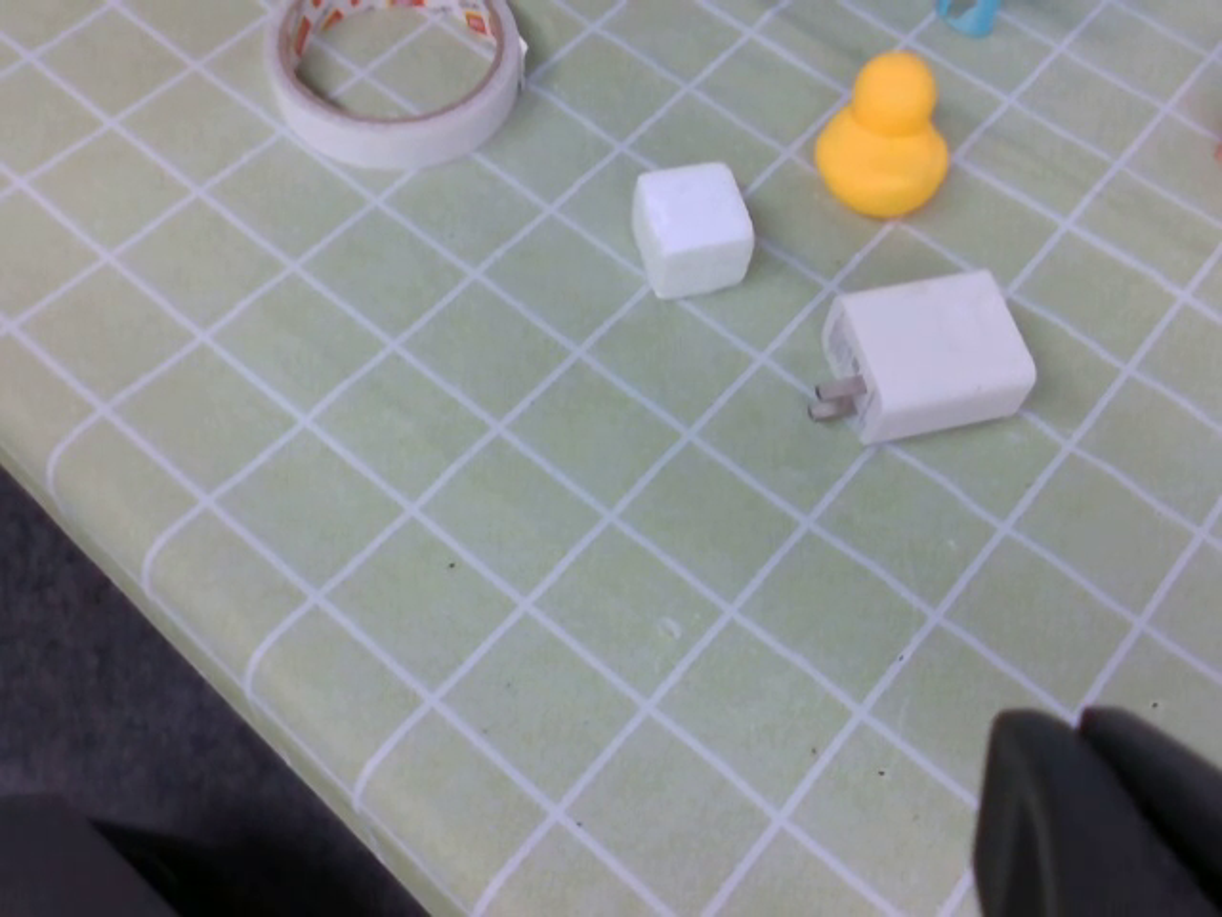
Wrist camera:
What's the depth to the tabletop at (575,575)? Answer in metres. 0.361 m.
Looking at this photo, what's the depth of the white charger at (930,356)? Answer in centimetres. 36.9 cm.
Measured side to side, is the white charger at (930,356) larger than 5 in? No.
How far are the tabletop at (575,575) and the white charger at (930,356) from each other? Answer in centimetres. 13.3 cm.
